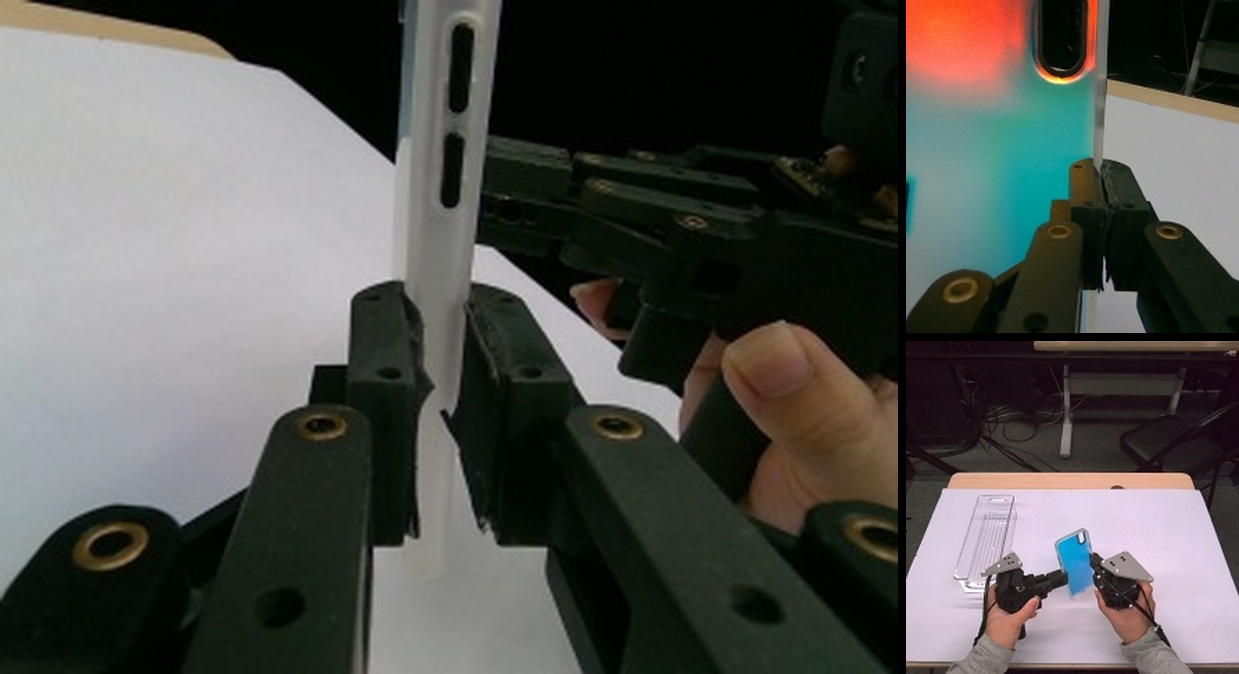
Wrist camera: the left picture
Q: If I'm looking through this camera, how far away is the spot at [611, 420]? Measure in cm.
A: about 7.9cm
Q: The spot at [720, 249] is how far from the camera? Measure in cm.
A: about 13.5cm
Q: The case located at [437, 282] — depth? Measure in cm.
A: about 10.5cm
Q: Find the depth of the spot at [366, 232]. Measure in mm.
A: about 419mm
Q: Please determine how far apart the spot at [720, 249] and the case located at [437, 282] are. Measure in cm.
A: about 6.7cm
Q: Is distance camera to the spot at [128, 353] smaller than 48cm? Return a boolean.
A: true
